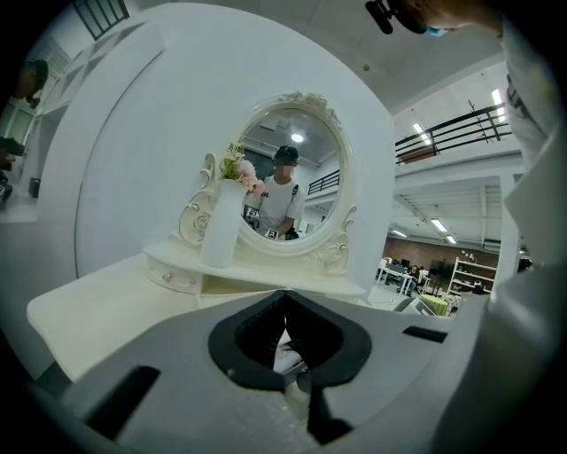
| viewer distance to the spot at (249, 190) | 381mm |
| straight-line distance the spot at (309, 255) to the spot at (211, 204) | 392mm |
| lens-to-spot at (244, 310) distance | 73mm |
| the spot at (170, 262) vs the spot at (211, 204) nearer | The spot at (170, 262) |
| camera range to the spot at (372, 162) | 585mm |
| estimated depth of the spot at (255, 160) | 473mm |
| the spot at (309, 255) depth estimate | 496mm |
